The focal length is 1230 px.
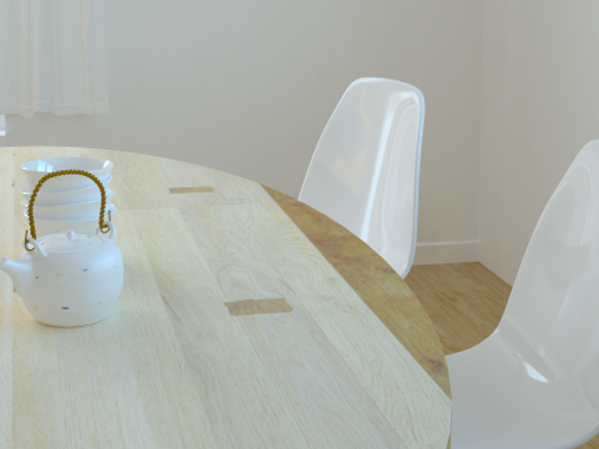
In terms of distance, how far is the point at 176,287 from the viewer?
188cm

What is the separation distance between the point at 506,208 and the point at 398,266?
1662mm

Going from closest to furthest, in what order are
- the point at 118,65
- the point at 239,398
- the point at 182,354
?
the point at 239,398 < the point at 182,354 < the point at 118,65

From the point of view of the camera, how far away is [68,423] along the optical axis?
4.59 ft

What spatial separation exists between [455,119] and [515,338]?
227 centimetres

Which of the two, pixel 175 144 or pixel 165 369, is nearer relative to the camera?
pixel 165 369

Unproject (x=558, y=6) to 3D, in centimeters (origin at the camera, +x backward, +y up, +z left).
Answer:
(-379, 68, -80)

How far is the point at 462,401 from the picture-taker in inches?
86.5

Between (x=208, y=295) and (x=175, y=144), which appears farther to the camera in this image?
(x=175, y=144)

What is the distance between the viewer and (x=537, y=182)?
4.05m

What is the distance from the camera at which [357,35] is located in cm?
432

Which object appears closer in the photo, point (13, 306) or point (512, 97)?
point (13, 306)

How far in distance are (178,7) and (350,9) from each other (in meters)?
0.61

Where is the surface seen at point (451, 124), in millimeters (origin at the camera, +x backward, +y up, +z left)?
(-4482, 367, -552)

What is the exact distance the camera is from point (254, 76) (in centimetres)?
428

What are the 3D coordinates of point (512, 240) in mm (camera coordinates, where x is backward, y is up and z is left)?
(-4297, -50, -730)

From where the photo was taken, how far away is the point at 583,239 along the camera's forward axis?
2168mm

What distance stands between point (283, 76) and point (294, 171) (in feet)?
1.13

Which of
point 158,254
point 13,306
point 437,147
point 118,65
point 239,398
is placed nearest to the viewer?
point 239,398

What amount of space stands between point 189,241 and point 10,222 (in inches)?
14.2

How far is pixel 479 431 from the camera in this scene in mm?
2076

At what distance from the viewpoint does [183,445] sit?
53.0 inches

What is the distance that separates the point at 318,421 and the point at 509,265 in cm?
301
